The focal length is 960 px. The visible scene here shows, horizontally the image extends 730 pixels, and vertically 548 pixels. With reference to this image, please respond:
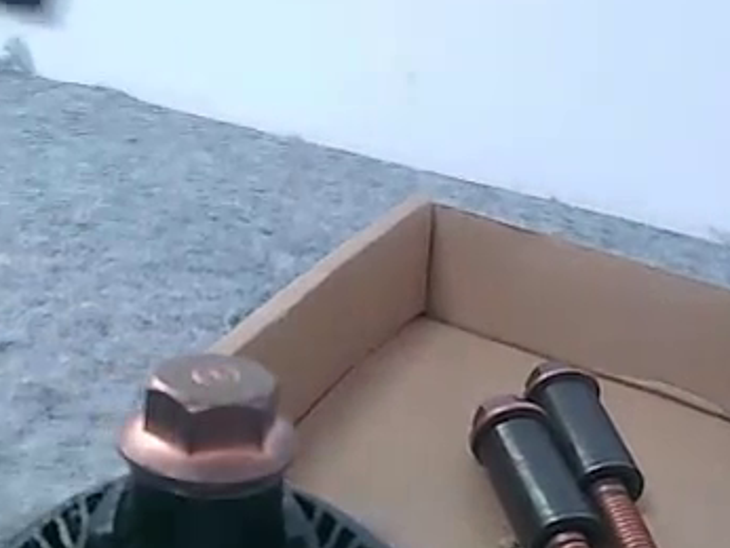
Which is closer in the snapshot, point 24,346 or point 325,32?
point 24,346

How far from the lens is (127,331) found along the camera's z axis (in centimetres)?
34.2

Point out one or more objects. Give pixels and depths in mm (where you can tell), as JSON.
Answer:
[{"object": "open cardboard box", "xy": [707, 414]}, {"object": "copper bolt", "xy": [207, 420], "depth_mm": 107}]

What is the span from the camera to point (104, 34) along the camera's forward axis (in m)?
0.547

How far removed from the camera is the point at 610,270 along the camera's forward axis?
0.353 meters

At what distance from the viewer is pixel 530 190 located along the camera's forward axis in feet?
1.646

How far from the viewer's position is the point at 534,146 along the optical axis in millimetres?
493

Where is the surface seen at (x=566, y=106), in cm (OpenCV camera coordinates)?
(9.6, -8.1, 48.2)

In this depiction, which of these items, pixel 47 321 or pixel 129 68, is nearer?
pixel 47 321

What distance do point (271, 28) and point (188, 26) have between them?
0.049 meters

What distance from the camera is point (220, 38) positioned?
1.720 ft

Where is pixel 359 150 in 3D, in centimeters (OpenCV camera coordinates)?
(-0.3, -6.7, 52.7)

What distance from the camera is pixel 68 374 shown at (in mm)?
314

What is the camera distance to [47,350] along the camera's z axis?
1.058 feet

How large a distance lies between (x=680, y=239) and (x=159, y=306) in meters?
0.265

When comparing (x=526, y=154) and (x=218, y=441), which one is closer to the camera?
(x=218, y=441)

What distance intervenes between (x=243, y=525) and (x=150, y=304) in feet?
0.859

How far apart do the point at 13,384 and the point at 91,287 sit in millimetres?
69
